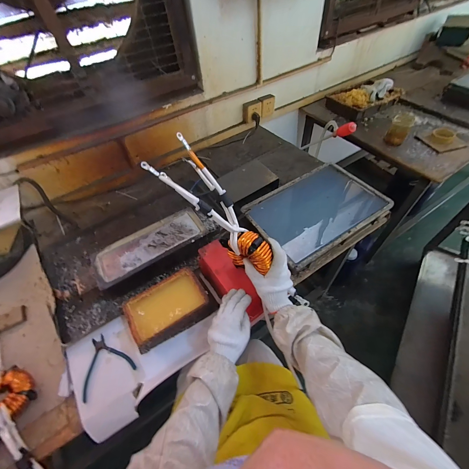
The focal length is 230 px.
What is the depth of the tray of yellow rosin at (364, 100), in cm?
134.3
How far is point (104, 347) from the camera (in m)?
0.599
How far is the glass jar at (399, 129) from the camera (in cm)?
111.2
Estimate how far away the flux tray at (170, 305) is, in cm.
64.8
